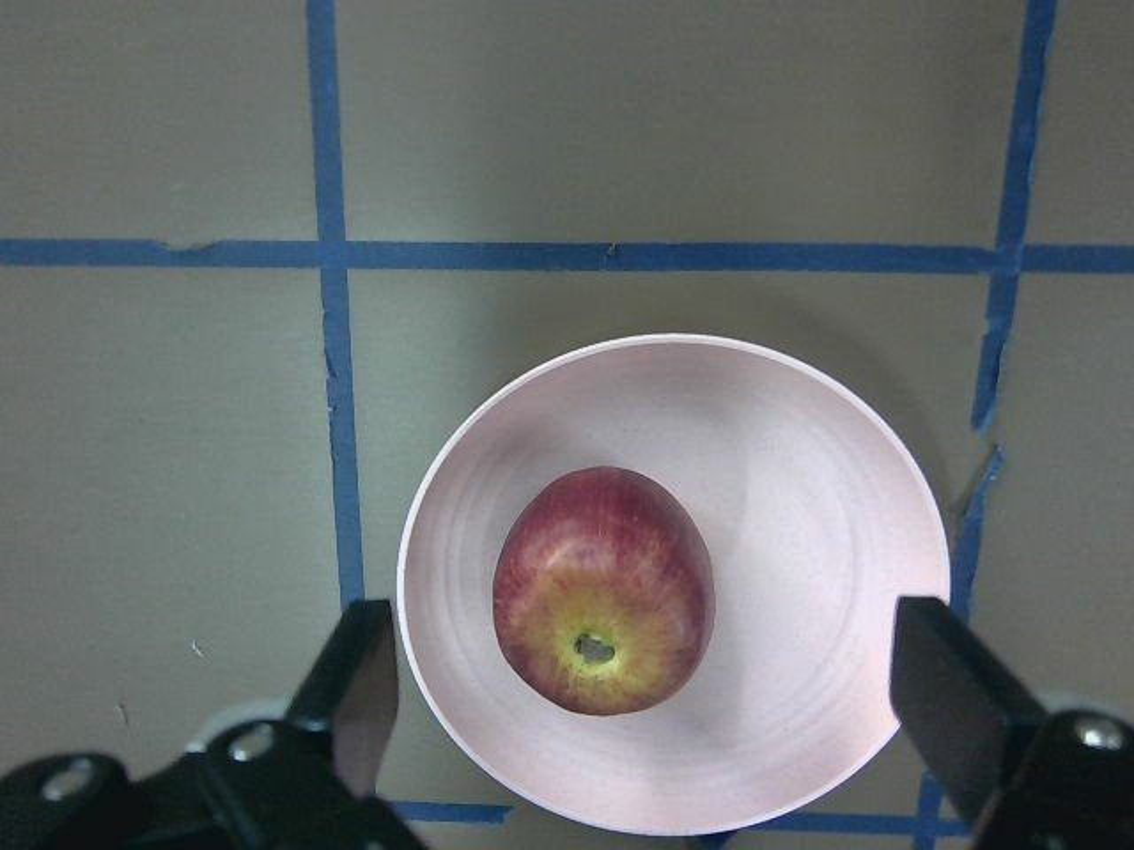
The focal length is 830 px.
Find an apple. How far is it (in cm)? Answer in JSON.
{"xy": [605, 602], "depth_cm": 24.7}
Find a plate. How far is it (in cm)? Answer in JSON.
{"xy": [808, 500], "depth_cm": 30.7}
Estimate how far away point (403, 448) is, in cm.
31.5
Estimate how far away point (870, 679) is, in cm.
31.3
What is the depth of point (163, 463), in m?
0.320
